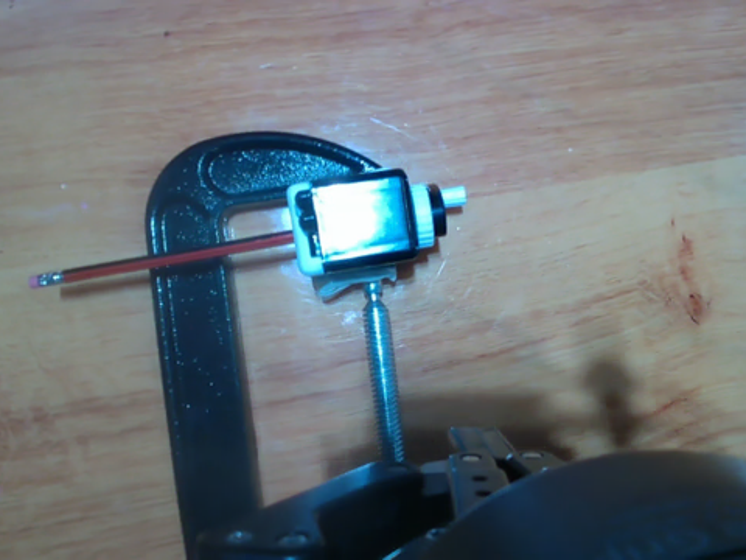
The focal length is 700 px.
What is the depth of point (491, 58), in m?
0.413
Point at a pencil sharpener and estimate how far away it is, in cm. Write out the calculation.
Position in the image: (367, 218)
Edges: (372, 171), (387, 265)
Size in pixels = √((387 - 372)² + (265 - 171)²) = 95 px
Physical size ≈ 4.5 cm
Distance from the camera = focal length · physical size / size in pixels = 700 · 4.5 / 95 = 33.2 cm
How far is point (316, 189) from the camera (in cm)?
32.6
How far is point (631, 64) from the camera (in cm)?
41.2
